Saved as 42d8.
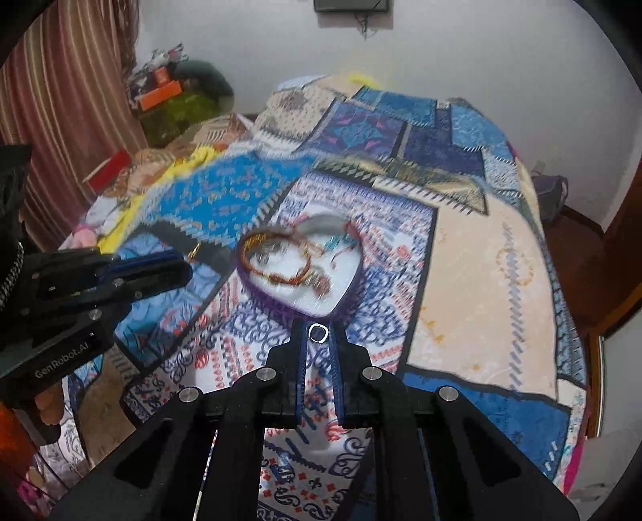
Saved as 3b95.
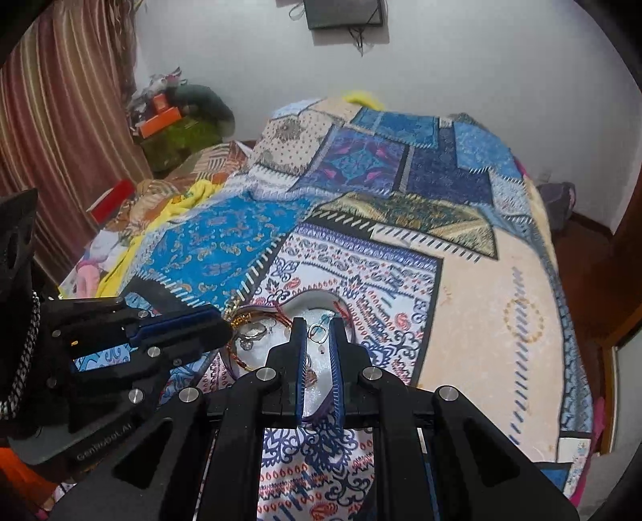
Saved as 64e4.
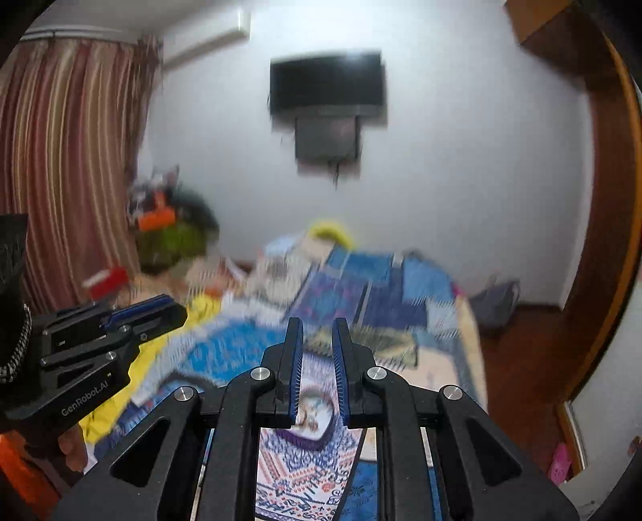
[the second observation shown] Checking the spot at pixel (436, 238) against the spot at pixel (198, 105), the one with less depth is the spot at pixel (436, 238).
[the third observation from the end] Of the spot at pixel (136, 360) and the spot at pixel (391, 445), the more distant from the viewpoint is the spot at pixel (136, 360).
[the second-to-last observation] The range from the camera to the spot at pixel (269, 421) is 7 cm.
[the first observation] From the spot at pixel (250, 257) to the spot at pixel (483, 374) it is 20 cm.
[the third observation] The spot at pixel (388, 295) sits 81 cm from the camera.
